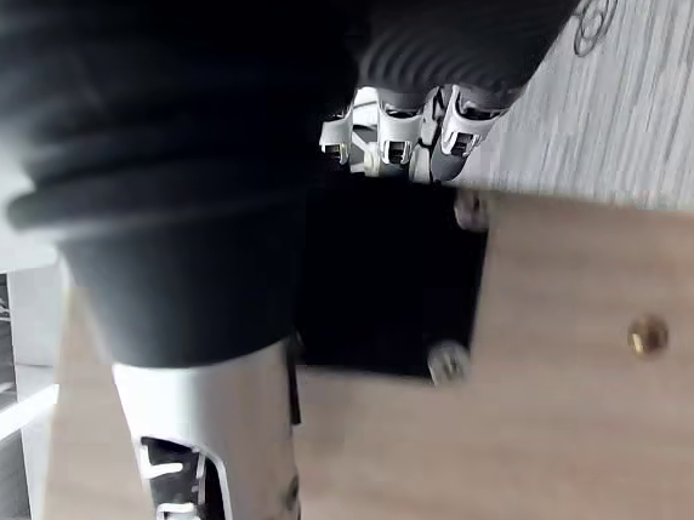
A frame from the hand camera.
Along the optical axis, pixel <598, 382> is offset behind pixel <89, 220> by 6.0 centimeters.
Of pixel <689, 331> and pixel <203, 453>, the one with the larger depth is pixel <689, 331>.
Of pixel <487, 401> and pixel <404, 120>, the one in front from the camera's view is pixel <487, 401>.
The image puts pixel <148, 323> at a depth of 5.9 centimeters.
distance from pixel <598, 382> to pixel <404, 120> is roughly 10.9 centimeters
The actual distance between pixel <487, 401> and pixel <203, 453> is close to 8.4 centimeters.
